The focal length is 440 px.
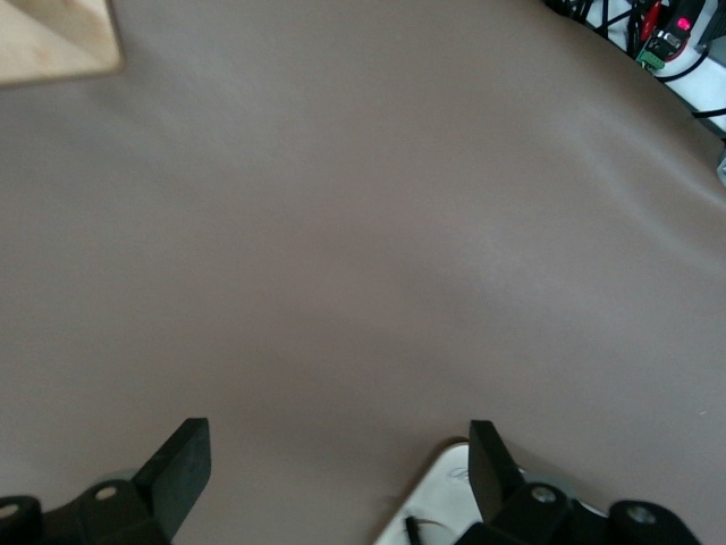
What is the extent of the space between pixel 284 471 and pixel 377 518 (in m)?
0.13

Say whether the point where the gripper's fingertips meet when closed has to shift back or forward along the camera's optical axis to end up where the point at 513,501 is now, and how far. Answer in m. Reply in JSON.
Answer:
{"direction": "back", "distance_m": 0.061}

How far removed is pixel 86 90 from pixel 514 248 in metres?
0.46

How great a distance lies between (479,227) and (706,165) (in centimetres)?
26.6

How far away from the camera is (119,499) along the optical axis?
0.10 meters

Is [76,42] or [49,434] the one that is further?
[49,434]

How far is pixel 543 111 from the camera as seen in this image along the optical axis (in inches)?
17.93

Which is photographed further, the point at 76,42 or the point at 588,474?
the point at 588,474

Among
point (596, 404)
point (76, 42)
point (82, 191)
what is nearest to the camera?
point (76, 42)

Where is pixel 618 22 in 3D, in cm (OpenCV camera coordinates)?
(25.8, -26.1, 44.6)

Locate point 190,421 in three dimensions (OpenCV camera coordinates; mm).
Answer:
(-59, 48, 146)

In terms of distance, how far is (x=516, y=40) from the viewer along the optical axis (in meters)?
0.44

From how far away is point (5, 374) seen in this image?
45.6cm

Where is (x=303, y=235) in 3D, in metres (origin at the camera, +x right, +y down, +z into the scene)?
(-0.066, -0.043, 0.458)

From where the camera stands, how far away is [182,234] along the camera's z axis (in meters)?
0.45

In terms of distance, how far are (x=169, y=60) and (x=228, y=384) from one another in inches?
13.06

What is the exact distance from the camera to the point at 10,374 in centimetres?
45.7

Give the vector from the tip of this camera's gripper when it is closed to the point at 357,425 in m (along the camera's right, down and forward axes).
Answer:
(0.000, 0.110, 0.347)

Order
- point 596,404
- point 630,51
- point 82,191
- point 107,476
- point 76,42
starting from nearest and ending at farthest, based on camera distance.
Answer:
1. point 76,42
2. point 82,191
3. point 630,51
4. point 107,476
5. point 596,404

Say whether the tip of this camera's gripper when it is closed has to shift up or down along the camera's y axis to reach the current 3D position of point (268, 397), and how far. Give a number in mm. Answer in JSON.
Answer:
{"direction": "down", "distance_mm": 73}

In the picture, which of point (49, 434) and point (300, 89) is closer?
point (300, 89)

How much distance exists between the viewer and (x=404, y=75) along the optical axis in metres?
0.43

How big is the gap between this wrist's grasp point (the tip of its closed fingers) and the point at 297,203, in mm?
324

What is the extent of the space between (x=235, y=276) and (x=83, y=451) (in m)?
0.26

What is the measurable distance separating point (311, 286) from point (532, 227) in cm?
25.0

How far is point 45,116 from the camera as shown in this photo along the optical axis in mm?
409

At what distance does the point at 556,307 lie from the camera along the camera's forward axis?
0.51 m
